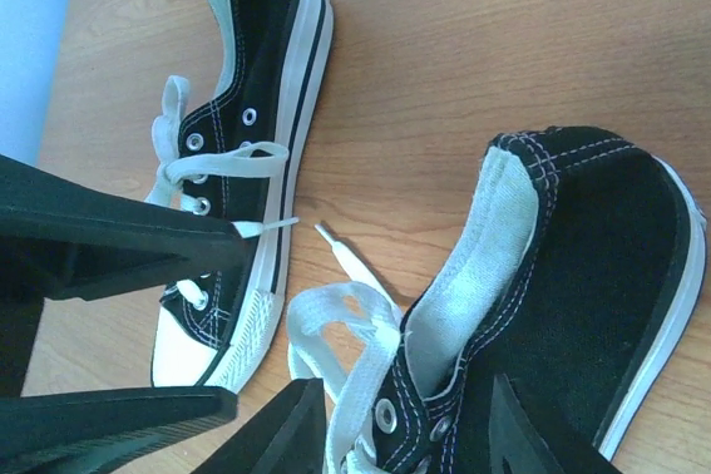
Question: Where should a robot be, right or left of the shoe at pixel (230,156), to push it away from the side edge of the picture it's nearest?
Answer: left

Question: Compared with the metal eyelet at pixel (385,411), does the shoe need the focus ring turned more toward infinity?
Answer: yes

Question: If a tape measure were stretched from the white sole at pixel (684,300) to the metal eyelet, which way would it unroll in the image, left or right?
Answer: left

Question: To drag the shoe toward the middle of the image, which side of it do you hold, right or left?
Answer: right

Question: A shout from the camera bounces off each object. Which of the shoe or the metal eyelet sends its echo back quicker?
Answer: the metal eyelet

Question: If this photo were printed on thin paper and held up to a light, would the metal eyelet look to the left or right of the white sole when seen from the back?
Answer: right

